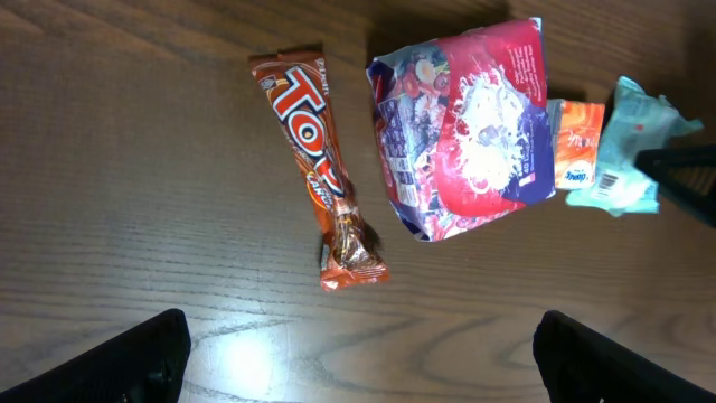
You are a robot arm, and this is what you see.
**Question:** To crop this photo so the orange packet at pixel 289,73 stays in but the teal foil packet at pixel 647,122 is cut off, which side should I trim from, right or left?
A. left B. right
**Answer:** B. right

**Question:** Which sideways nudge to the orange packet at pixel 289,73 is the risky one with the teal foil packet at pixel 647,122 nearby, right or left from the camera's view?
A. left B. right
**Answer:** B. right

